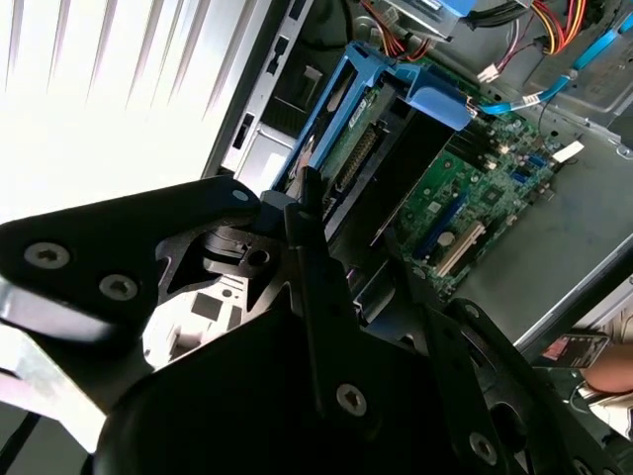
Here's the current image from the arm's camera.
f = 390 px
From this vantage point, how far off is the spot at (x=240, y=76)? 25.0 centimetres.
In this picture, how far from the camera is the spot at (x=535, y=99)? 36.2 centimetres.
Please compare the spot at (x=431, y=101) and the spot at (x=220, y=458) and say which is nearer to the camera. The spot at (x=220, y=458).
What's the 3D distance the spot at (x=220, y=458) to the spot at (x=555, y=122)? 49.8 centimetres.
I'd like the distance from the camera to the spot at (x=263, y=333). 7.8 centimetres.
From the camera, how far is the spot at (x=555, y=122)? 43.3 centimetres.
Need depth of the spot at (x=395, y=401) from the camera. 7.4 centimetres.
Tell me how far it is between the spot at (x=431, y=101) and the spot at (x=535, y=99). 31.4 centimetres.
